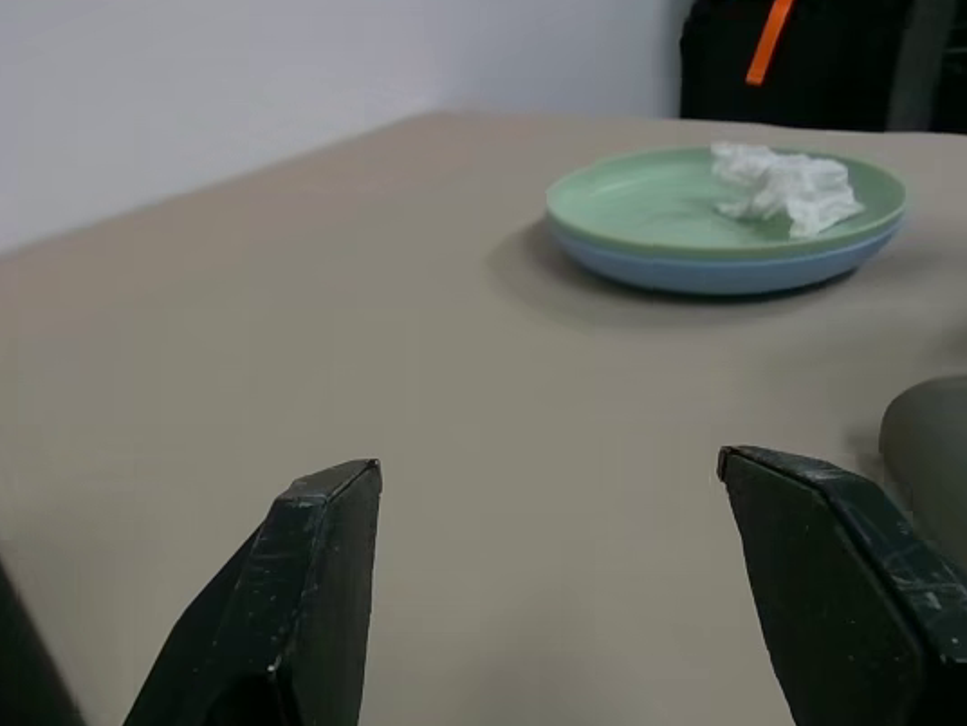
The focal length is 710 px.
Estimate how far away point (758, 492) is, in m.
0.092
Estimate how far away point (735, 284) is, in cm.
33.2
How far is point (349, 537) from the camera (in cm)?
8.1
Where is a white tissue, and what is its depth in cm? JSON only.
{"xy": [801, 186], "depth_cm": 37.3}
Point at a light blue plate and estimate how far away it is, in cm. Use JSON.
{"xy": [653, 273], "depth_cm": 34.4}
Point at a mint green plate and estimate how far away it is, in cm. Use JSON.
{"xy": [646, 201], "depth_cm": 44.5}
